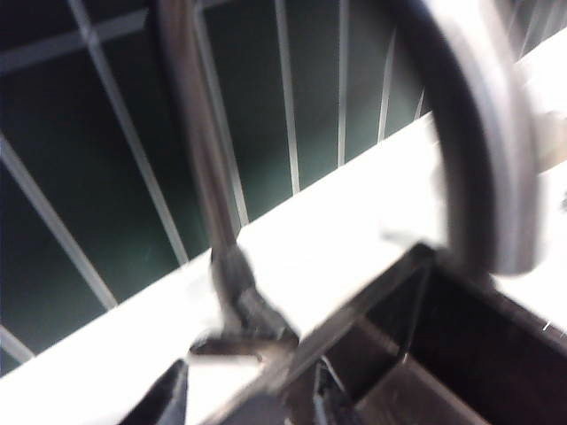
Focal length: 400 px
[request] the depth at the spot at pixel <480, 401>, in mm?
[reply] Around 516 millimeters.
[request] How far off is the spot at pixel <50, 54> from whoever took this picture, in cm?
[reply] About 24.3 centimeters from the camera.
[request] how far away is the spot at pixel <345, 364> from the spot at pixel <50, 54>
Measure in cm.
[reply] Somewhere around 39.8 centimeters.
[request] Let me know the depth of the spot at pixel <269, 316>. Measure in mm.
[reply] Estimated at 329 millimeters.
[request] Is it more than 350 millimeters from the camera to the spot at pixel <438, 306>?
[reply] yes
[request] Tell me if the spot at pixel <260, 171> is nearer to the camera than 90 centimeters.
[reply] yes
